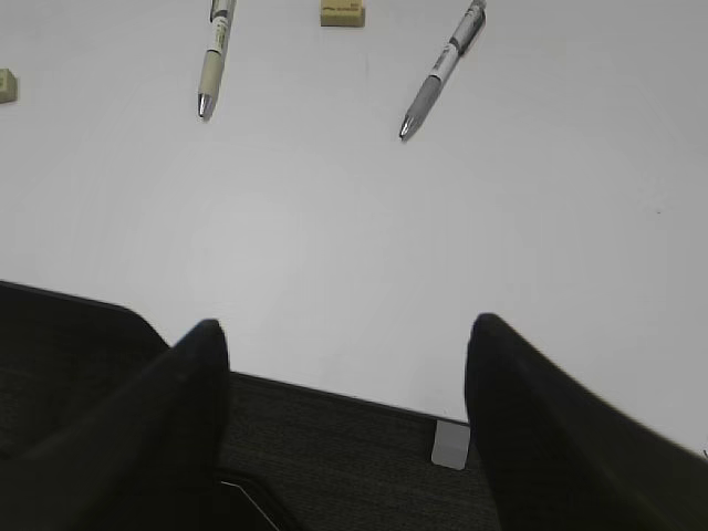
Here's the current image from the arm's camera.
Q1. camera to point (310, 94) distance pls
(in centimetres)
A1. 39.2 centimetres

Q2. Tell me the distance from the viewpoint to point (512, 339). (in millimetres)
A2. 105 millimetres

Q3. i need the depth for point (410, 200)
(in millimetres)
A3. 360 millimetres

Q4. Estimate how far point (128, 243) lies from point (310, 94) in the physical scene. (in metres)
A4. 0.162 metres

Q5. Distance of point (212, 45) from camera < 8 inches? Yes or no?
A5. no

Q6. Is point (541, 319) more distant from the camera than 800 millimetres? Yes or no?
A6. no

